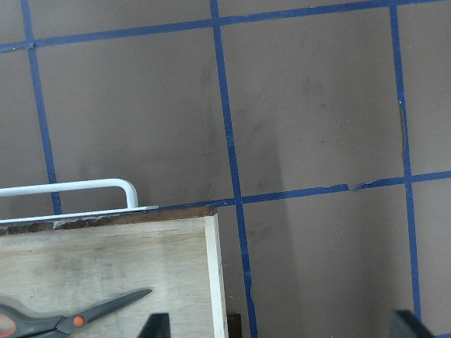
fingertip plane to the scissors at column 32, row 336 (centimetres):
19.6
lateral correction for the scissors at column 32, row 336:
left
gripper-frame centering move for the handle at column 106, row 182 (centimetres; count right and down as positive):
[-15.3, -4.4]
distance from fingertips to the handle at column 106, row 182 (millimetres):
252
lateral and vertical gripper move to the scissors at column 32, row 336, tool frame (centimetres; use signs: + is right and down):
[-23.5, 11.3]
